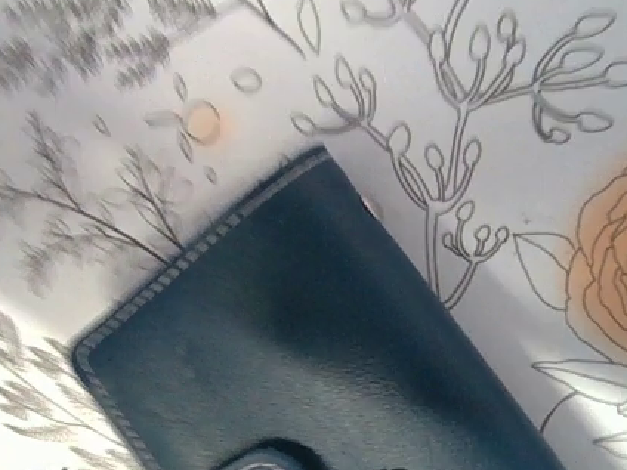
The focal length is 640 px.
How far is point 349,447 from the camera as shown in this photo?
4.73 inches

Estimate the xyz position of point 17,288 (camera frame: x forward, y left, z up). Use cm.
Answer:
(16.6, 8.3, -1.5)

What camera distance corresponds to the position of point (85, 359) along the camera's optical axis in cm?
13.8

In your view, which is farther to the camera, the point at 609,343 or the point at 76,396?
the point at 76,396

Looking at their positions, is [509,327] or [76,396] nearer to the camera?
[509,327]

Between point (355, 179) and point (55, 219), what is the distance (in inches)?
3.15

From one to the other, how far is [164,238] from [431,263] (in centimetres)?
6.1

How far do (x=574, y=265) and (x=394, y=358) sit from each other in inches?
1.41

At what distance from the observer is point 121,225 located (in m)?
0.152

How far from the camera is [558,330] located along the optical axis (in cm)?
12.4

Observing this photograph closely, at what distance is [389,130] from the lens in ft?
0.422

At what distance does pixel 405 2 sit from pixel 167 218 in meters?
0.068

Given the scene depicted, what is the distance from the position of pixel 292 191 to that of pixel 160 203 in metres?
0.041

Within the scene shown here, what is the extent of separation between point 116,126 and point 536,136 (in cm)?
9.1

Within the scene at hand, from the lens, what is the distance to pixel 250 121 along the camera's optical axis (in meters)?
0.138

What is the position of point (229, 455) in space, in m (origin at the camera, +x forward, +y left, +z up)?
(0.128, 0.017, -0.046)

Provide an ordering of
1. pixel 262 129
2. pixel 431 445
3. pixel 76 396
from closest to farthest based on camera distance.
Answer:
1. pixel 431 445
2. pixel 262 129
3. pixel 76 396

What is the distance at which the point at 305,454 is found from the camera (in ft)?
0.403

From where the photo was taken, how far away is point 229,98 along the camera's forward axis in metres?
0.138

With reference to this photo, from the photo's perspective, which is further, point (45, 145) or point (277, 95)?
point (45, 145)

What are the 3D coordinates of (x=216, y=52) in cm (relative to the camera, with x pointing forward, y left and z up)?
(13.8, 2.1, 3.9)

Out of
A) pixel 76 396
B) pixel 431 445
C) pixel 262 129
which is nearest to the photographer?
pixel 431 445

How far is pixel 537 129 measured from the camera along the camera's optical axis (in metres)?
0.121
